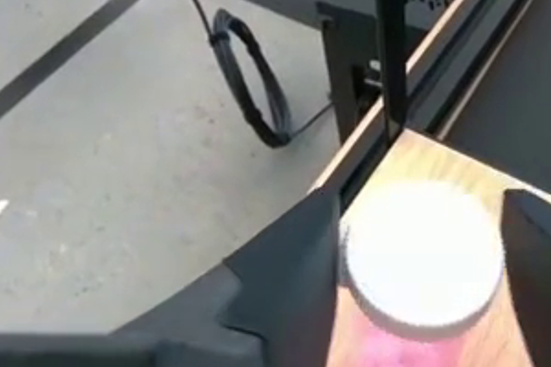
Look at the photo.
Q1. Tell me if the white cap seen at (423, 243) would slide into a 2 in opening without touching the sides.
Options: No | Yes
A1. Yes

